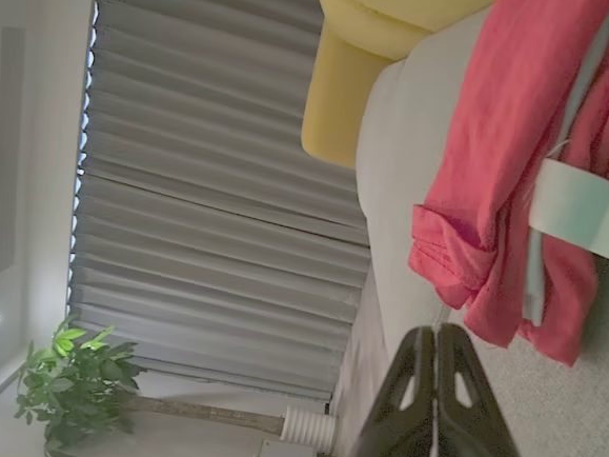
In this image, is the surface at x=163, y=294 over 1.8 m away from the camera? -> Yep
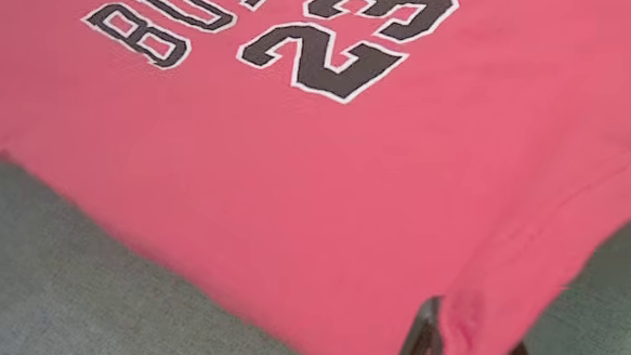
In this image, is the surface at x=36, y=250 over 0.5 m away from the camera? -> Nope
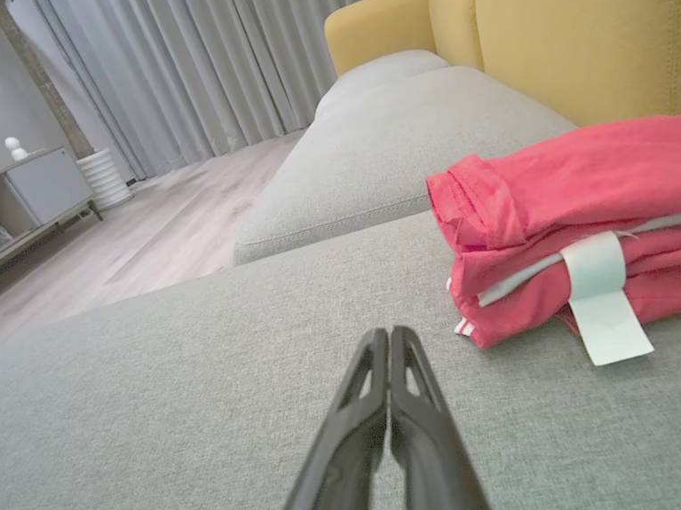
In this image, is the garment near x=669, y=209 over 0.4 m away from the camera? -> Nope
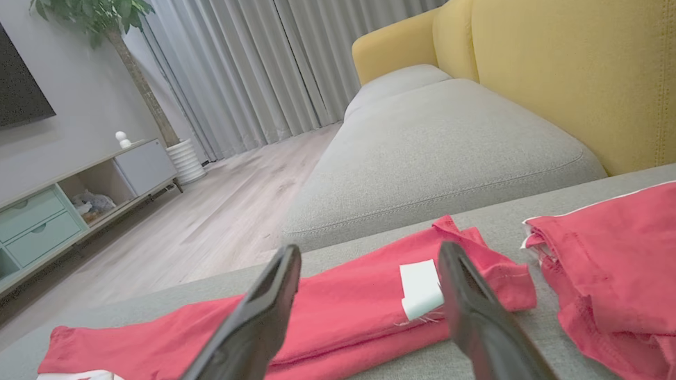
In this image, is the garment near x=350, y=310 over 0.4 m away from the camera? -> Nope
